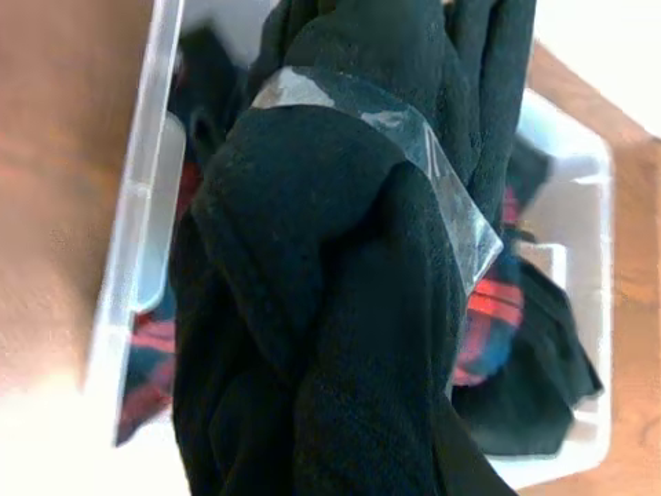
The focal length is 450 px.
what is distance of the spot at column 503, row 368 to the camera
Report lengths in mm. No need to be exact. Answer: 302
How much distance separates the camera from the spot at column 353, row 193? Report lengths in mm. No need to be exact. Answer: 91
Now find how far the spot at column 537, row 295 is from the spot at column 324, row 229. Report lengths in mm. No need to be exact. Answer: 308
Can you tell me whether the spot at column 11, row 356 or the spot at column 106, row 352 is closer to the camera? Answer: spot at column 106, row 352
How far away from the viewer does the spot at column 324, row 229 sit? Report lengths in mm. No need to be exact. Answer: 87
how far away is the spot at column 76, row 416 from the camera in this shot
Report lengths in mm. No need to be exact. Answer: 267
